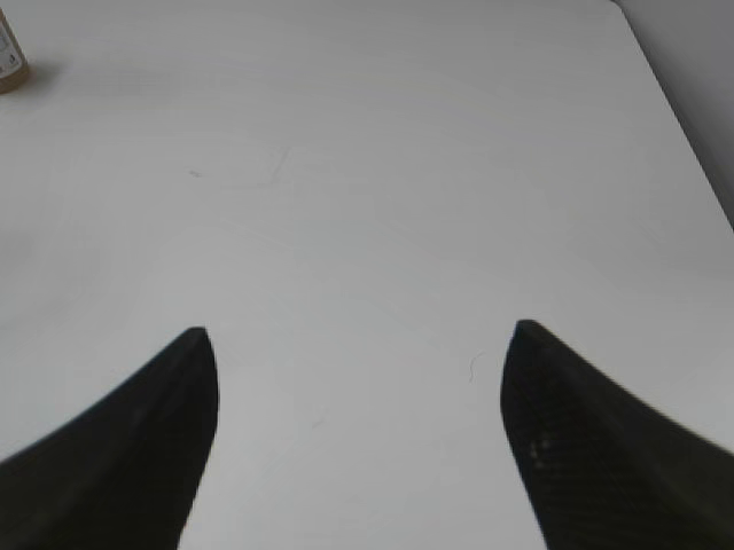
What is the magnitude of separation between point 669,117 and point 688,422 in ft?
0.922

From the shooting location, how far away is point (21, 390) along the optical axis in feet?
1.095

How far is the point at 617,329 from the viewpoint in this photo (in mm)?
366

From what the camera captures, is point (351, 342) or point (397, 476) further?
point (351, 342)

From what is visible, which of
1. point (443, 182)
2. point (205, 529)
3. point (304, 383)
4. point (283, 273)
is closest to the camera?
point (205, 529)

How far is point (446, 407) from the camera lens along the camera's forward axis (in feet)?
1.090

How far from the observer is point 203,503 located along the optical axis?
0.980 ft

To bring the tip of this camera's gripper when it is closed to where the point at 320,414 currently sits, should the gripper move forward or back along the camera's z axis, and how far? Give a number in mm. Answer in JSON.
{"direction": "forward", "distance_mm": 207}

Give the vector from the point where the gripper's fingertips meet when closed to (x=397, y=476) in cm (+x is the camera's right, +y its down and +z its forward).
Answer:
(1.6, 9.6, 18.7)

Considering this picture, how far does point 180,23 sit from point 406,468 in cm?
47.9

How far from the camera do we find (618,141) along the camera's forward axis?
1.551ft

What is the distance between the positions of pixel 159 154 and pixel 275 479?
0.278 meters

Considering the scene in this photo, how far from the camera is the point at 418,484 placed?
306mm

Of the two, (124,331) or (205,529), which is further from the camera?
(124,331)

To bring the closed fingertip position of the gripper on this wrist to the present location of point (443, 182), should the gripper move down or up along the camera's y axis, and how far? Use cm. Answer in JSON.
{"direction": "up", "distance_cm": 8.2}

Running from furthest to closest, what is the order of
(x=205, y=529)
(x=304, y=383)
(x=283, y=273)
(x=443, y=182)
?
(x=443, y=182)
(x=283, y=273)
(x=304, y=383)
(x=205, y=529)

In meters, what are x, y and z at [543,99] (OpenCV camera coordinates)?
(0.155, -0.139, 0.505)

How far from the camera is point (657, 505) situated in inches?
2.67

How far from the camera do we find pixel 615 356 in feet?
1.161

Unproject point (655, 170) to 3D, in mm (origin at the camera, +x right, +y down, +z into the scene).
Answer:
(228, -67, 453)

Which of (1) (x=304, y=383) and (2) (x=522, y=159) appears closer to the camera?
(1) (x=304, y=383)

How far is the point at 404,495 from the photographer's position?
0.993ft

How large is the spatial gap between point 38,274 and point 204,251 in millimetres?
109

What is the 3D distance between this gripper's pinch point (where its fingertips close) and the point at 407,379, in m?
0.228

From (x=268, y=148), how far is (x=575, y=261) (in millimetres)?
253

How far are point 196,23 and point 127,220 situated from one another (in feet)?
0.842

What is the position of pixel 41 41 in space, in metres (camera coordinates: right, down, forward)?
(-0.314, -0.204, 0.543)
